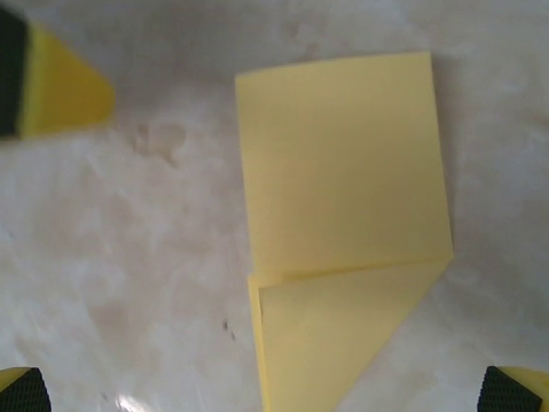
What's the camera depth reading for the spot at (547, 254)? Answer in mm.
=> That's 206 mm.
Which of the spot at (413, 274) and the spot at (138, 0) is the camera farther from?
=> The spot at (138, 0) is further away.
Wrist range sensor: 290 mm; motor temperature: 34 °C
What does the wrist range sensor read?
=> 290 mm
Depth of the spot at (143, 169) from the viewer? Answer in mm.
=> It's 290 mm away.
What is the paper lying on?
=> A pale, marbled surface
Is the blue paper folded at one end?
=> The paper is folded at one end, but it is yellow, not blue.
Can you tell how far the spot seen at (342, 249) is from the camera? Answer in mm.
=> 227 mm or so.
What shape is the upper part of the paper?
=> Roughly square
